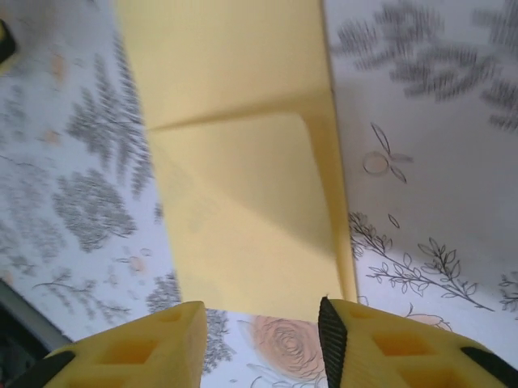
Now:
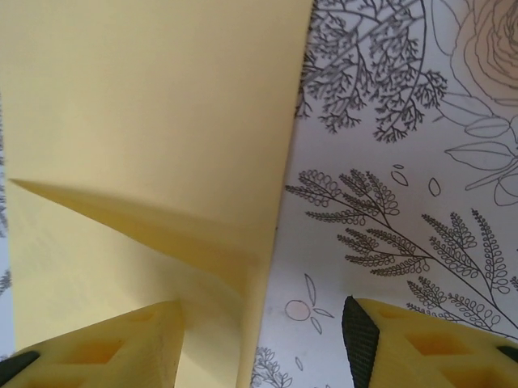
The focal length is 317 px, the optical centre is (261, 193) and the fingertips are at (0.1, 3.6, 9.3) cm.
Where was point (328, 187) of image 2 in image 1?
[365, 29]
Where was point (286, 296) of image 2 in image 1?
[360, 150]
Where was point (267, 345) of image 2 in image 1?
[357, 209]
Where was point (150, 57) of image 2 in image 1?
out of view
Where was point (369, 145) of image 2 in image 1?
out of view
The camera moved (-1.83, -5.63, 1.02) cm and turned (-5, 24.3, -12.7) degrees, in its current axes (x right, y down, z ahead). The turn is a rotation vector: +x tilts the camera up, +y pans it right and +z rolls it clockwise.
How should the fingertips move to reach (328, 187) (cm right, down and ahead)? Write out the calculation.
In image 1: (365, 29)
Lens distortion: small
Corrected for the turn = (365, 29) rotated by (5, -24.3, 12.7) degrees = (265, 17)
Parallax in y = 17 - 187 = -170 px
Pixels from centre = 17 - 193 = -176 px
Depth = (focal length * move down - pixels from centre * move ahead) / parallax = (317 * (-5.63) - (-176) * 1.02) / (-170) = (-1784.71 - (-179.52)) / (-170) = -1605.19 / (-170) = 9.4 cm
Right of the camera = (x - centre x) * depth / focal length = (328 - 261) * 9.4 / 317 = 2.0 cm
Down from the camera = (y - centre y) * depth / focal length = (187 - 193) * 9.4 / 317 = -0.2 cm
From the fingertips = (right, down, depth) - fingertips = (2.0, -0.2, 9.4) - (0.1, 3.6, 9.3) = (1.9, -3.8, 0.1) cm
Between the fingers? no
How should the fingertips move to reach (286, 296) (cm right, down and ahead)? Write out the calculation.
In image 1: (360, 150)
Lens distortion: small
Corrected for the turn = (360, 150) rotated by (5, -24.3, 12.7) degrees = (234, 131)
Parallax in y = 131 - 296 = -165 px
Pixels from centre = 131 - 193 = -62 px
Depth = (focal length * move down - pixels from centre * move ahead) / parallax = (317 * (-5.63) - (-62) * 1.02) / (-165) = (-1784.71 - (-63.24)) / (-165) = -1721.47 / (-165) = 10.4 cm
Right of the camera = (x - centre x) * depth / focal length = (286 - 261) * 10.4 / 317 = 0.8 cm
Down from the camera = (y - centre y) * depth / focal length = (296 - 193) * 10.4 / 317 = 3.4 cm
From the fingertips = (right, down, depth) - fingertips = (0.8, 3.4, 10.4) - (0.1, 3.6, 9.3) = (0.7, -0.2, 1.1) cm
Between the fingers? maybe
